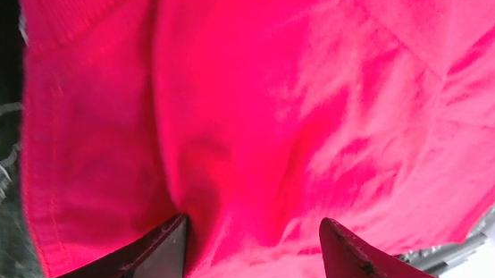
<question>Robot self-check: advance 0.6 inches in gripper direction; still short of the cloth @ column 262, row 98?</question>
<answer>yes</answer>
